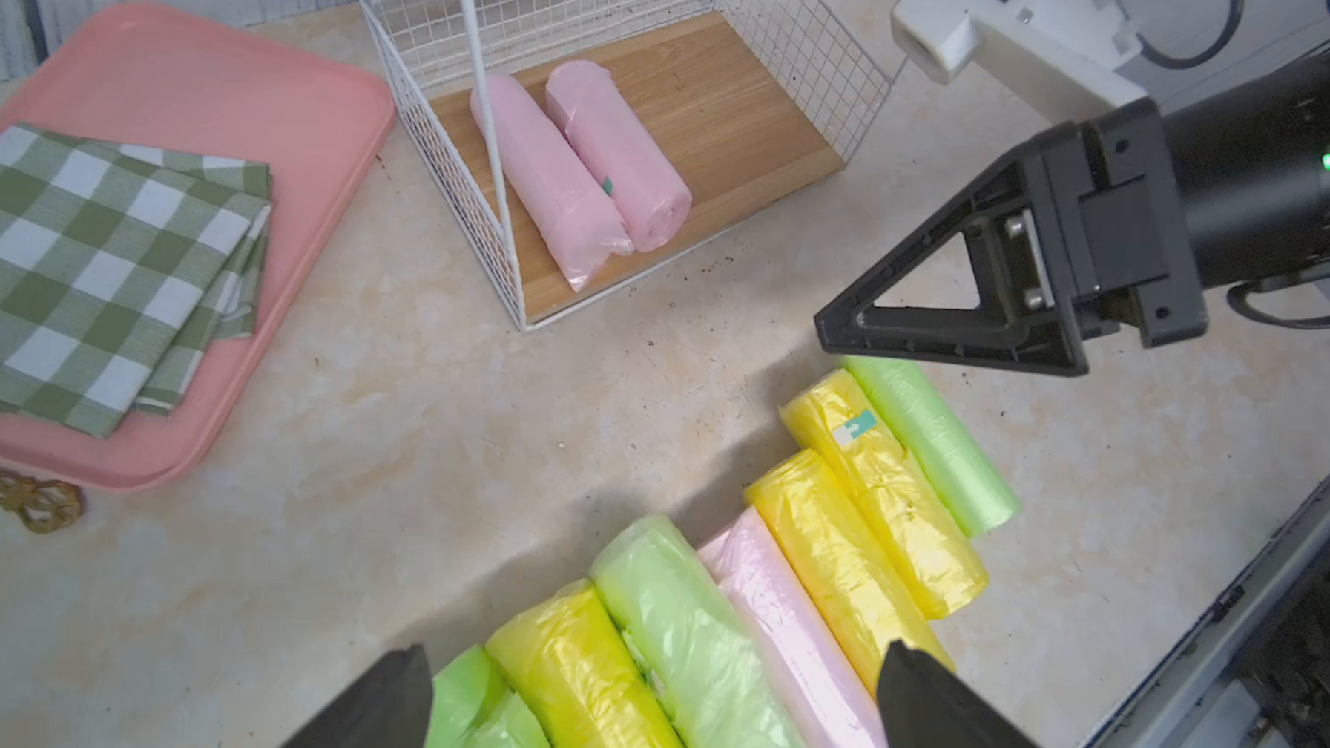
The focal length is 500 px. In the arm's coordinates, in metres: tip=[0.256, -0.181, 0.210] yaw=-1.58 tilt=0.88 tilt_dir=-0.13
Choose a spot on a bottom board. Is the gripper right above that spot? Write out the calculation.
Bottom board: at (745, 118)
Spot straight below the gripper: (592, 633)
Offset right in the picture: about 0.112 m
Offset up in the picture: about 0.354 m
Picture right, in the arm's axes = (cos(yaw), sin(yaw)) = (cos(-1.58), sin(-1.58)) = (-0.009, -1.000)
Picture up, in the arm's axes = (-sin(yaw), cos(yaw)) = (1.000, -0.009)
Move = offset right * picture right + offset up * picture up = 0.112 * (-0.009, -1.000) + 0.354 * (1.000, -0.009) = (0.353, -0.115) m
New position = tip + move = (0.256, -0.181) + (0.353, -0.115) = (0.609, -0.296) m
Length of the move = sqrt(0.353^2 + (-0.115)^2) = 0.371 m
Lined up (within 0.02 m)? 0.371 >= 0.02, so no
